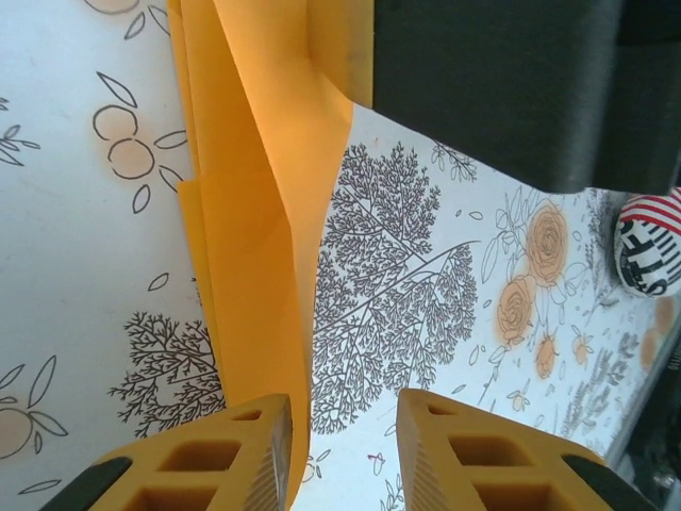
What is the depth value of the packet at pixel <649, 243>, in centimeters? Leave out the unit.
22.1

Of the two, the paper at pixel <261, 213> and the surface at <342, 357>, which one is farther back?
surface at <342, 357>

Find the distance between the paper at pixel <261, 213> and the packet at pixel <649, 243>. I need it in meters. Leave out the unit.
0.218

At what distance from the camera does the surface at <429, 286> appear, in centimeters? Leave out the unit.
15.4

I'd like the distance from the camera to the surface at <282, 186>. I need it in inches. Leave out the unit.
4.3

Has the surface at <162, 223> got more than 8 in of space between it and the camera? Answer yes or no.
no

